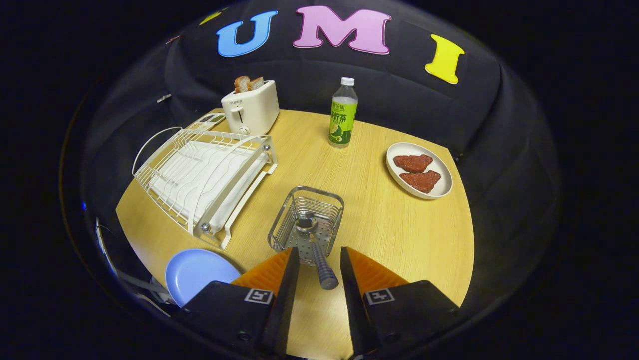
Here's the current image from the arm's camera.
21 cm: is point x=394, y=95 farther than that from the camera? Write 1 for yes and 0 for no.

1

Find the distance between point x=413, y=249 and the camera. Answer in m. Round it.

0.24

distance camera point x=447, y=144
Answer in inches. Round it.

23

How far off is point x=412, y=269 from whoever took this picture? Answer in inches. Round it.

8

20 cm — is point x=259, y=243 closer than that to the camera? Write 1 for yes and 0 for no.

0

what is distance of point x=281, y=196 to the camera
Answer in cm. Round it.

30

